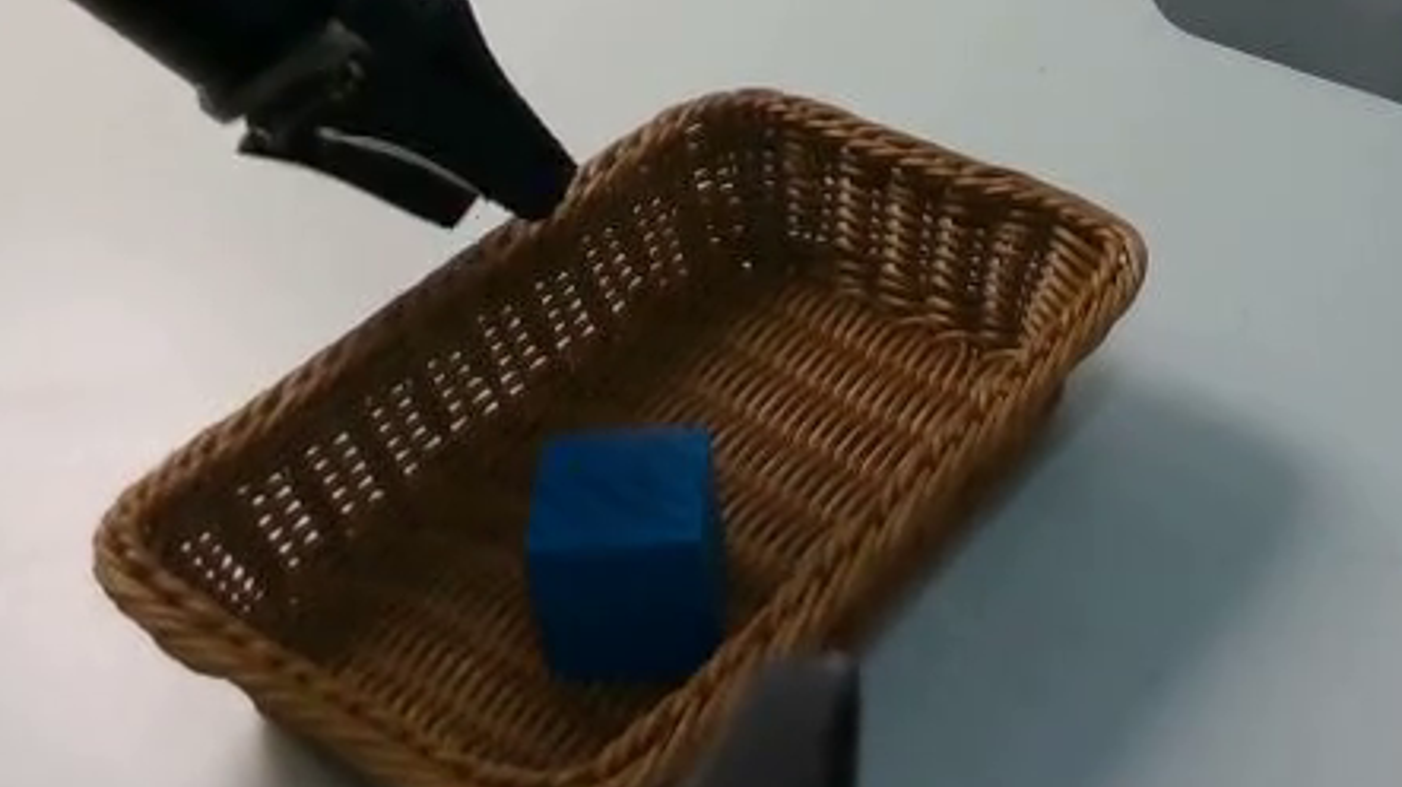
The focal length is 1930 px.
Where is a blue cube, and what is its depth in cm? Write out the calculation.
Pixel: (623, 522)
Edges: (626, 433), (626, 680)
Size in the image = 680 - 433 = 247 px
True size ≈ 7.1 cm
Depth = focal length × true size / size in the image = 1930 × 7.1 / 247 = 55.5 cm
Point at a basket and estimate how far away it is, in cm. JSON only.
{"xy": [785, 274], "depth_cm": 71.6}
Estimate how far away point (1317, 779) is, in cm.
54.2
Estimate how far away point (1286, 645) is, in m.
0.581
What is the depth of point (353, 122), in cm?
53.6
